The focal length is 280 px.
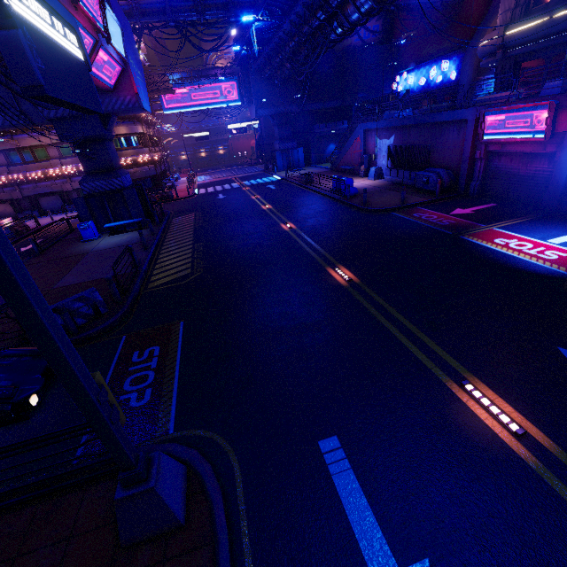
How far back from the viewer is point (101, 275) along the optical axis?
43.5ft

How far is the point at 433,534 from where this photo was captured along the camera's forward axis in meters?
3.77

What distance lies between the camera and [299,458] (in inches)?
192

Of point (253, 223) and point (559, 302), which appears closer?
point (559, 302)

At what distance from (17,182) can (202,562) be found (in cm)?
4098

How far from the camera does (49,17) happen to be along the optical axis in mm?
4465

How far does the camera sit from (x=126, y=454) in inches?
143

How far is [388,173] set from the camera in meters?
24.2

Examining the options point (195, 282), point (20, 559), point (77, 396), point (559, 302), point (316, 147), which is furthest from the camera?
point (316, 147)

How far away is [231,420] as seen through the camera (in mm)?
5715

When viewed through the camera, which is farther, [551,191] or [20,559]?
[551,191]

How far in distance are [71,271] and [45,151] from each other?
25.8 metres

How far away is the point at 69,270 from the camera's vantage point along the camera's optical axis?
571 inches

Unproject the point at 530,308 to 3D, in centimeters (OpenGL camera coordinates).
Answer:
(657, -67, -755)

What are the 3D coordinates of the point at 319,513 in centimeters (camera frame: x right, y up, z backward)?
(52, -336, -414)

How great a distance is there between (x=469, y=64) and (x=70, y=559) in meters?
41.0

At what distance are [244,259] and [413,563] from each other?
11.4 meters

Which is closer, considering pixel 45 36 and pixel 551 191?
pixel 45 36

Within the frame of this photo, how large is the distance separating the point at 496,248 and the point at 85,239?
23.4 meters

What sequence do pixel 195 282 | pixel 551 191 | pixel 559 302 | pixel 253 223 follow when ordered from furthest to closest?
pixel 253 223, pixel 551 191, pixel 195 282, pixel 559 302

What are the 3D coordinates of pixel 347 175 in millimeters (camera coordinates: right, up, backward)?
(6747, 11308, -29781)

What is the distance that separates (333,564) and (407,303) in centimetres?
648

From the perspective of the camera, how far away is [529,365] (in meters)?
5.96
